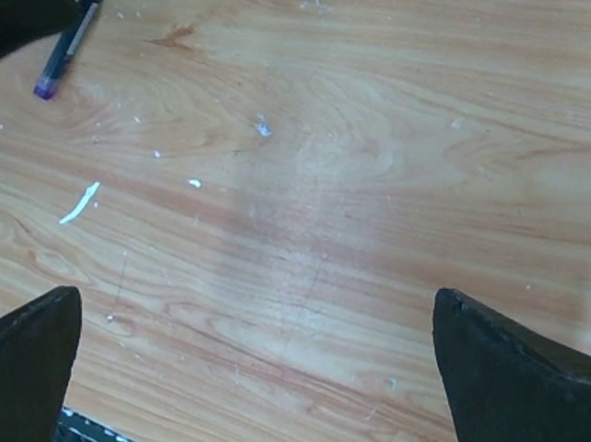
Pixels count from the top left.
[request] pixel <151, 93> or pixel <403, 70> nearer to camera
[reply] pixel <403, 70>
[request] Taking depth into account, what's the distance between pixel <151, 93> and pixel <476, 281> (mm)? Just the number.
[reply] 175
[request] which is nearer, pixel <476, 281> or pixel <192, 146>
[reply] pixel <476, 281>
